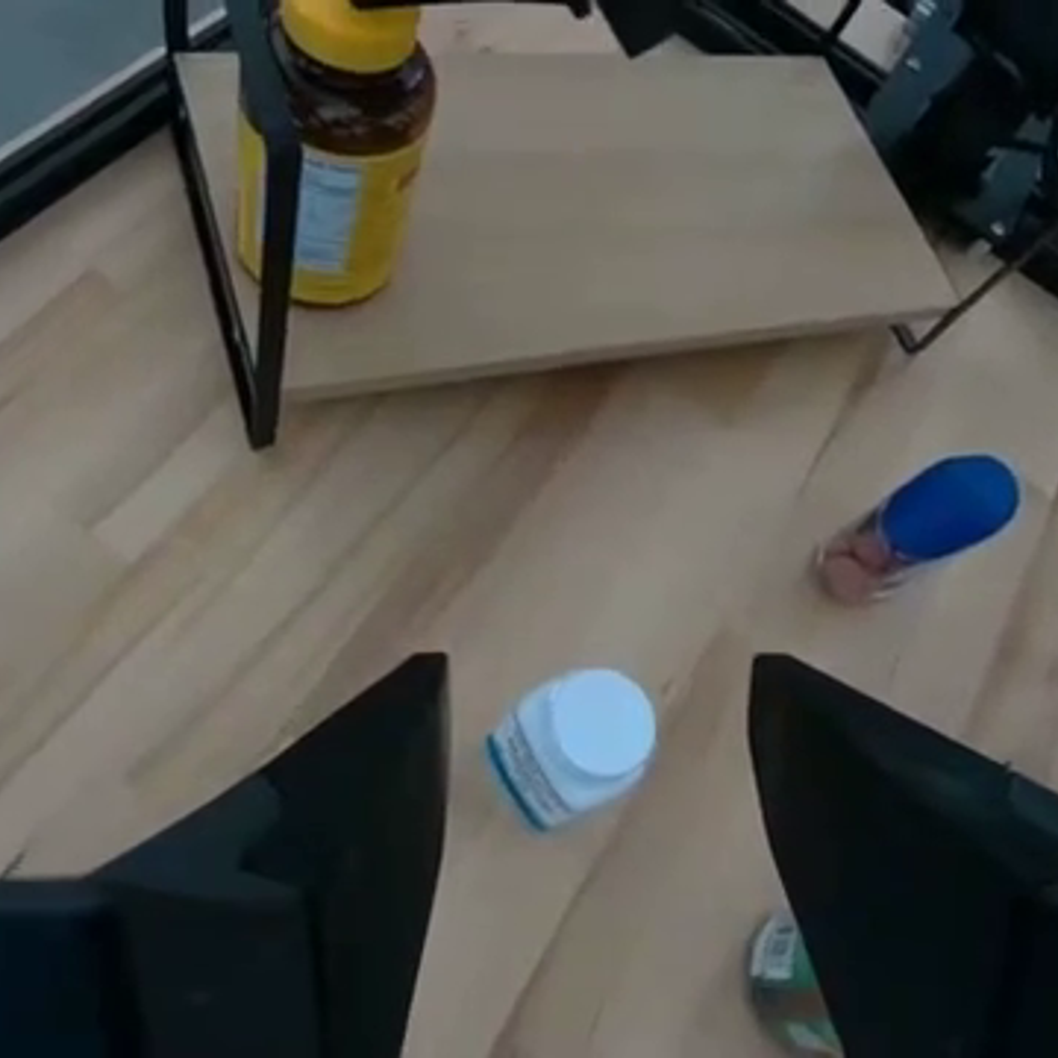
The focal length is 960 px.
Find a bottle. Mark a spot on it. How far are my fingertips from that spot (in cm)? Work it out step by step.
Where the fingertips would meet: at (609, 704), depth ≈ 11.0 cm
Bottle: at (577, 736), depth ≈ 33.3 cm
Ahead = object depth - fingertip depth = 33.3 - 11.0 = 22.3 cm
Right of the fingertips ≈ 1.0 cm
Down from the fingertips ≈ 5.0 cm
Total distance = √(ahead² + right² + down²) = √(22.3² + 1.0² + 5.0²) = 22.9 cm
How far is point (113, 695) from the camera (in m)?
0.373
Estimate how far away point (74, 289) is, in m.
0.441
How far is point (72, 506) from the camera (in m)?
0.399
